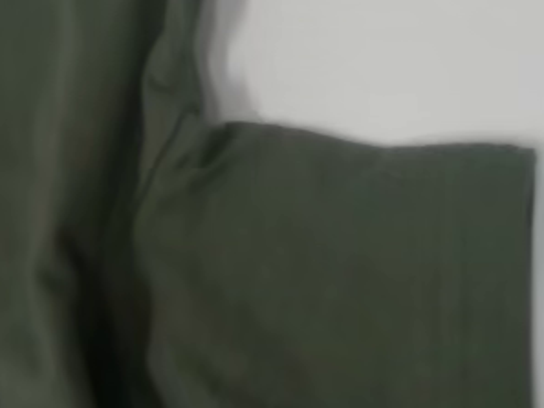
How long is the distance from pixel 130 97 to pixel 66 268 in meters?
0.052

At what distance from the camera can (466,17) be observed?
0.281 meters

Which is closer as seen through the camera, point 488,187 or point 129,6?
point 488,187

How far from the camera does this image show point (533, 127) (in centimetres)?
26.6

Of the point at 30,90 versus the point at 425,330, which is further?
the point at 30,90

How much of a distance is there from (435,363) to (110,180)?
10.5 centimetres

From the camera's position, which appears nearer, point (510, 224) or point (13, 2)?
point (510, 224)

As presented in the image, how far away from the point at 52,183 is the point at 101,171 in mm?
17

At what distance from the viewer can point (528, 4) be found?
275 millimetres

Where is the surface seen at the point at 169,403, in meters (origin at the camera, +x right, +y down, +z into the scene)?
(-0.026, 0.051, 0.284)

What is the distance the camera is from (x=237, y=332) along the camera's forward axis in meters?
0.282

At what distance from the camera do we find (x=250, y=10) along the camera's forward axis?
0.307 meters

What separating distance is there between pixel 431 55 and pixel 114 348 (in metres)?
0.112

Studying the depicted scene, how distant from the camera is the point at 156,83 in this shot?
1.016 ft

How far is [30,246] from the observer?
0.315 m

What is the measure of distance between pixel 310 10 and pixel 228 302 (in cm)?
8.2

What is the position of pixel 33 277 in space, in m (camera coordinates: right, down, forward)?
(-0.068, 0.021, 0.312)

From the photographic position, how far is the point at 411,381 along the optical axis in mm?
261

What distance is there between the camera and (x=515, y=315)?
0.838ft

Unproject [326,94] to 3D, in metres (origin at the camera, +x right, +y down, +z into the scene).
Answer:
(0.014, -0.029, 0.291)

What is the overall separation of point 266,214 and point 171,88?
0.159 ft
